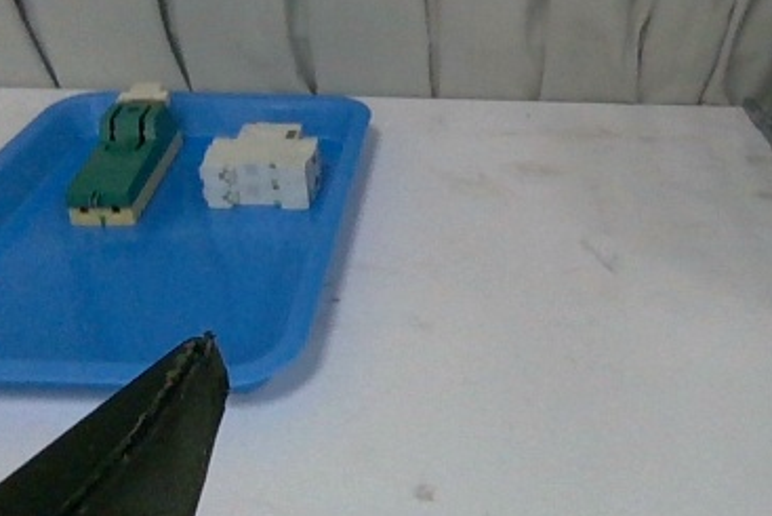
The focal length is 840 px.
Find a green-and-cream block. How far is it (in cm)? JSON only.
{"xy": [125, 159], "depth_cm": 60.8}
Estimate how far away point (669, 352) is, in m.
0.487
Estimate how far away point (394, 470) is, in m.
0.411
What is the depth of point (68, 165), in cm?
65.3
